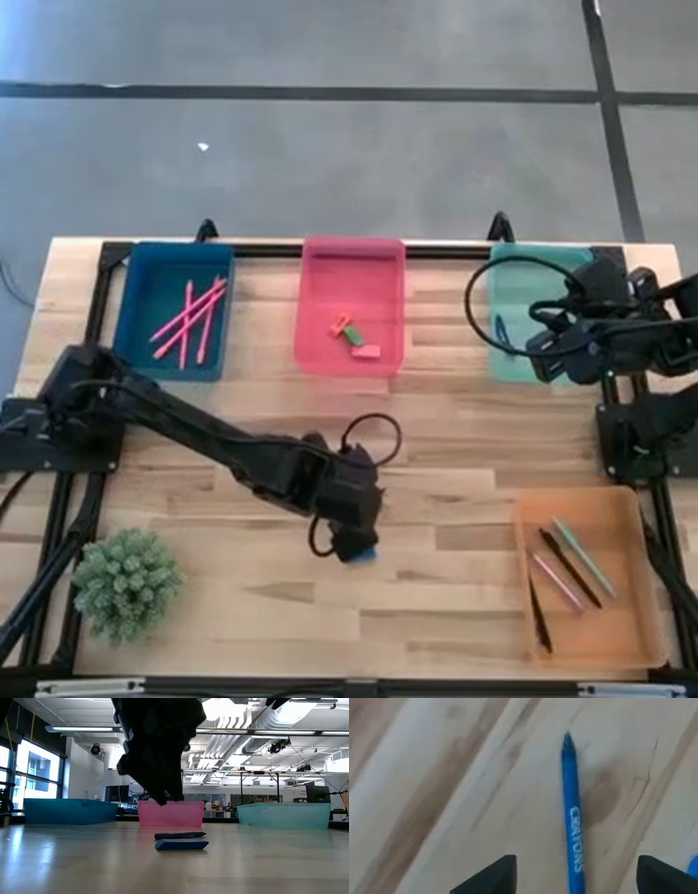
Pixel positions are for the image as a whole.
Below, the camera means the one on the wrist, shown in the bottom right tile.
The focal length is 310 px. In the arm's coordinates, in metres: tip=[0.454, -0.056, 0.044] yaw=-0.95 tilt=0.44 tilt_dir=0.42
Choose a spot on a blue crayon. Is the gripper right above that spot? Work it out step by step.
Blue crayon: at (572, 824)
Spot straight below the gripper: (565, 863)
Offset right in the image ~ 0.003 m
Offset up in the image ~ 0.020 m
Image right, in the arm's axes = (cos(yaw), sin(yaw)) = (cos(-0.95), sin(-0.95)) = (0.582, -0.813)
Image up, in the arm's axes = (-sin(yaw), cos(yaw)) = (0.813, 0.582)
Move = offset right * image right + offset up * image up = 0.003 * (0.582, -0.813) + 0.020 * (0.813, 0.582) = (0.018, 0.009) m
Target = tip + move = (0.454, -0.056) + (0.018, 0.009) = (0.472, -0.047) m
Distance to move = sqrt(0.018**2 + 0.009**2) = 0.02012 m
Lined up (within 0.02 m)? 0.02012 >= 0.02, so no
